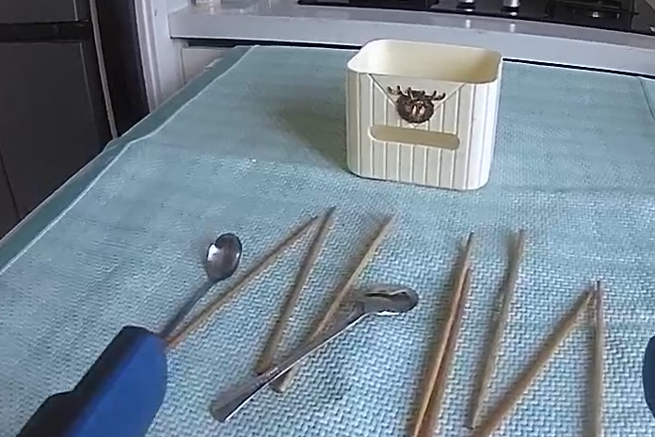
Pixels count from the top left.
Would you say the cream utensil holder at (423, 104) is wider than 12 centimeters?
yes
